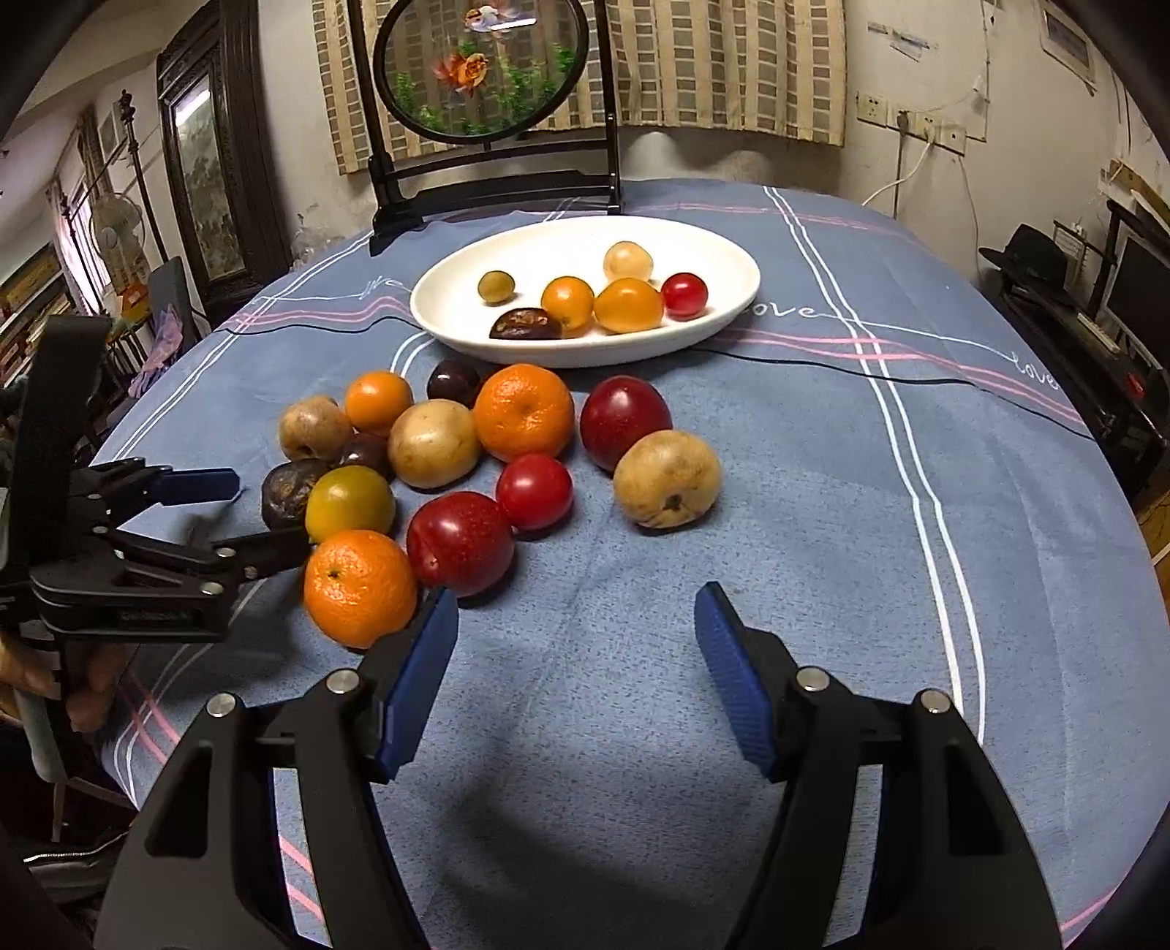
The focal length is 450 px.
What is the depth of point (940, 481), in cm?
17.3
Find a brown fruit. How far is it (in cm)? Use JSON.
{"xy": [314, 427], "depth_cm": 19.9}
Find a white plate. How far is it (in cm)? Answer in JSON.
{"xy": [542, 252], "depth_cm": 38.3}
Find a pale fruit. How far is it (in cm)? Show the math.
Pixel: (667, 479)
Opposite edges: (618, 503), (715, 455)
Size in pixels = √((715 - 618)² + (503 - 455)²) = 108 px
Physical size ≈ 4.0 cm
Distance = focal length · physical size / size in pixels = 450 · 4.0 / 108 = 16.7 cm
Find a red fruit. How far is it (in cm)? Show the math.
Pixel: (461, 546)
Opposite edges: (441, 497), (480, 591)
Size in pixels = √((480 - 441)² + (591 - 497)²) = 102 px
Physical size ≈ 3.5 cm
Distance = focal length · physical size / size in pixels = 450 · 3.5 / 102 = 15.4 cm
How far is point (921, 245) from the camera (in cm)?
40.9
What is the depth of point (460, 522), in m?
0.146
